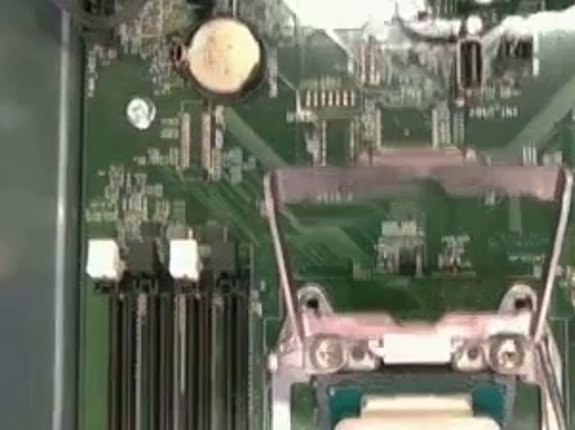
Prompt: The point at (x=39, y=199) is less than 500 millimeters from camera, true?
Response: yes

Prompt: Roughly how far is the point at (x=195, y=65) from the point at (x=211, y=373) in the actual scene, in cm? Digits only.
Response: 8.1

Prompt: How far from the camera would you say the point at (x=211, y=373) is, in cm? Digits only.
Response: 20.3

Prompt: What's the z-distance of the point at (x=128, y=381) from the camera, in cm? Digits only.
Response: 20.6

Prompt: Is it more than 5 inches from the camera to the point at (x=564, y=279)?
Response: yes

